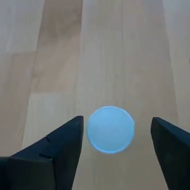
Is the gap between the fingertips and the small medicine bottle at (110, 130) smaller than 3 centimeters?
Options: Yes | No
Yes
